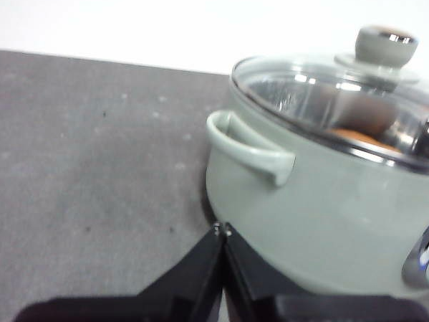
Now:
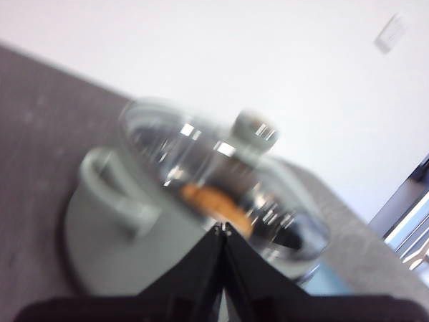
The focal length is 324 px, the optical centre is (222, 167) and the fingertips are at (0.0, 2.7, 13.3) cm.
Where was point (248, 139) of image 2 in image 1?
[379, 57]
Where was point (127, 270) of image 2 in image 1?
[275, 219]
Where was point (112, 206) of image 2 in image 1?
[245, 157]
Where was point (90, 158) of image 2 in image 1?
[213, 119]
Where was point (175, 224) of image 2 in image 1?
[318, 160]
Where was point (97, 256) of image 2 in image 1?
[243, 211]
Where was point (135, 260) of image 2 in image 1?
[281, 208]
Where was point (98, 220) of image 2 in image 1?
[235, 178]
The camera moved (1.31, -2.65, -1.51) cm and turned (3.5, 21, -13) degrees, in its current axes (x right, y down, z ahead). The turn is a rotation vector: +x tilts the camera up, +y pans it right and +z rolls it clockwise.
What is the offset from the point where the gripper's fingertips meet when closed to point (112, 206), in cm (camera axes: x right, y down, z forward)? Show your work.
Same point in image 1: (245, 157)
Lens distortion: small
Corrected for the turn = (245, 157) rotated by (-3.5, -21, 13) degrees = (124, 169)
Shift in y = 169 - 206 = -37 px
Pixels from centre = 169 - 167 = 2 px
Depth = (focal length * move down - pixels from centre * move ahead) / shift = (324 * (-2.65) - 2 * (-1.51)) / (-37) = (-858.6 - (-3.02)) / (-37) = -855.58 / (-37) = 23.1 cm
Right of the camera = (x - centre x) * depth / focal length = (112 - 222) * 23.1 / 324 = -7.8 cm
Down from the camera = (y - centre y) * depth / focal length = (206 - 167) * 23.1 / 324 = 2.8 cm
From the fingertips = (right, down, depth) - fingertips = (-7.8, 2.8, 23.1) - (0.0, 2.7, 13.3) = (-7.8, 0.1, 9.8) cm
Between the fingers? no
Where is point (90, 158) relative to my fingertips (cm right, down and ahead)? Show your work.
Same point in image 1: (213, 119)
Lens distortion: small
Corrected for the turn = (213, 119) rotated by (-3.5, -21, 13) degrees = (99, 121)
Shift in y = 121 - 158 = -37 px
Pixels from centre = 121 - 167 = -46 px
Depth = (focal length * move down - pixels from centre * move ahead) / shift = (324 * (-2.65) - (-46) * (-1.51)) / (-37) = (-858.6 - 69.46) / (-37) = -928.06 / (-37) = 25.1 cm
Right of the camera = (x - centre x) * depth / focal length = (90 - 222) * 25.1 / 324 = -10.2 cm
Down from the camera = (y - centre y) * depth / focal length = (158 - 167) * 25.1 / 324 = -0.7 cm
From the fingertips = (right, down, depth) - fingertips = (-10.2, -0.7, 25.1) - (0.0, 2.7, 13.3) = (-10.2, -3.4, 11.8) cm
Between the fingers? no
